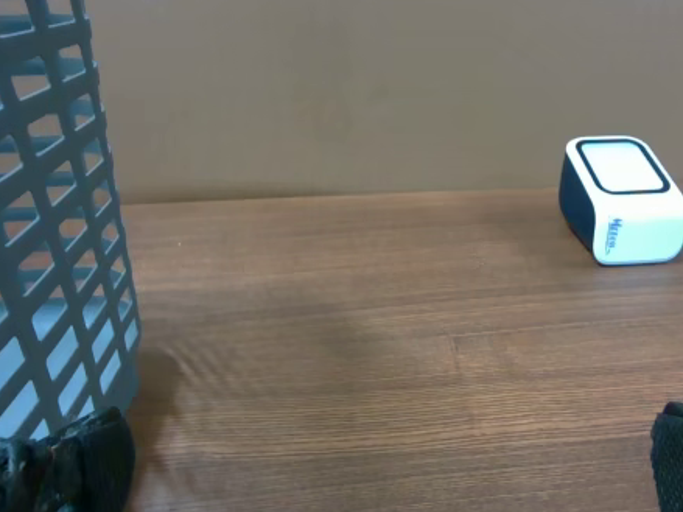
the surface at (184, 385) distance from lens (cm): 36.0
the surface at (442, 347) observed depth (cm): 37.0
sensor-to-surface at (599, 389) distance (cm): 31.9
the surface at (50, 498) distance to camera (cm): 7.9
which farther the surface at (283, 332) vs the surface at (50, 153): surface at (283, 332)
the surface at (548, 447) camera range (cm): 28.5
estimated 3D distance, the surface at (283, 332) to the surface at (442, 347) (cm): 12.4
